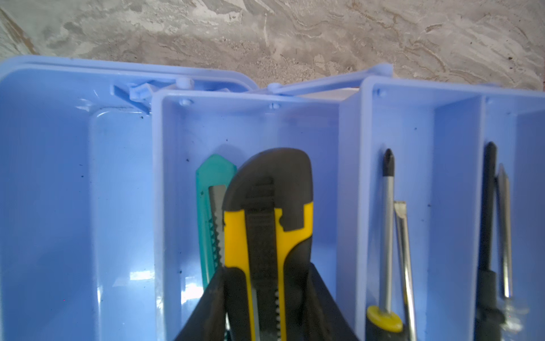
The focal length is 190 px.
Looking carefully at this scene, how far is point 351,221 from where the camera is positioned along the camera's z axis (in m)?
0.078

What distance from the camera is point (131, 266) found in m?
0.179

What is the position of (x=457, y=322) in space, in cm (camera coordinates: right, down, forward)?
(9.6, 7.0, 9.2)

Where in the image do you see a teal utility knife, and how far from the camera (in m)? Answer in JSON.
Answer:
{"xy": [207, 207], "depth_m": 0.105}

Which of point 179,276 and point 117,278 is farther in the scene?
point 117,278

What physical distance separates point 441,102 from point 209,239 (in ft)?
0.435

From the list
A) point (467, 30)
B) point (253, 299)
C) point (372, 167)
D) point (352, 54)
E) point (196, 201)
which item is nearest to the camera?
point (253, 299)

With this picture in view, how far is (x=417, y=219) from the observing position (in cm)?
10.1

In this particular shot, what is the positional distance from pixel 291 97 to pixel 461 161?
0.086 metres

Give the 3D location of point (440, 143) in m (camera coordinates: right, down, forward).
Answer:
(0.094, -0.012, 0.098)

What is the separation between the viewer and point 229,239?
0.073m

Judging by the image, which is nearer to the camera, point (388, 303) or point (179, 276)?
point (388, 303)

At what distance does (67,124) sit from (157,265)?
0.136 metres

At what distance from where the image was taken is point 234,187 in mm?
72

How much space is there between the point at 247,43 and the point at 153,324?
276 mm

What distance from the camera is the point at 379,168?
0.313ft

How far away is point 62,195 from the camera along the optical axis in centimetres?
14.3

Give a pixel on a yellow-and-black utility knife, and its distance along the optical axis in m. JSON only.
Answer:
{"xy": [265, 221], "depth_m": 0.073}

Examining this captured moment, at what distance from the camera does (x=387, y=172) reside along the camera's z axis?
93mm
